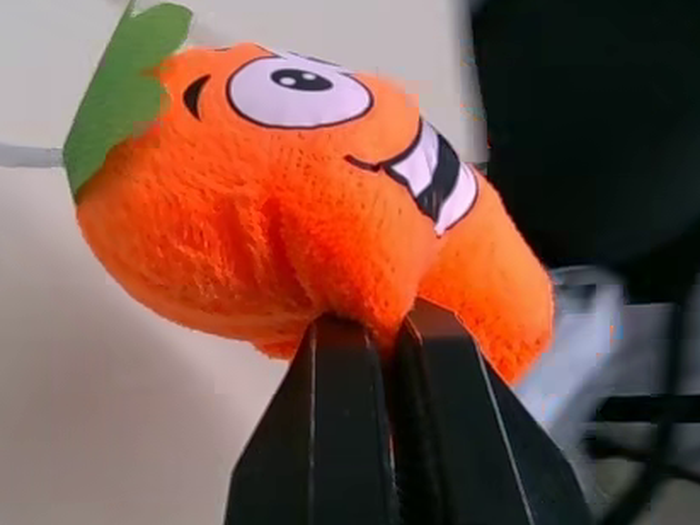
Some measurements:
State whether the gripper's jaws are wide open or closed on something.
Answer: closed on something
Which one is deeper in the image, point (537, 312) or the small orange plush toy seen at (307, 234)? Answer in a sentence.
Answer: That's point (537, 312).
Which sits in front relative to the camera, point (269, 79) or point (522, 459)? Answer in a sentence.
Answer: Point (522, 459) is nearer the lens.
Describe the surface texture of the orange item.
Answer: soft and fuzzy
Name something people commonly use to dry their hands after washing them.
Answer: a towel
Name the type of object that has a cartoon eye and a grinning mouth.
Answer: a plush toy
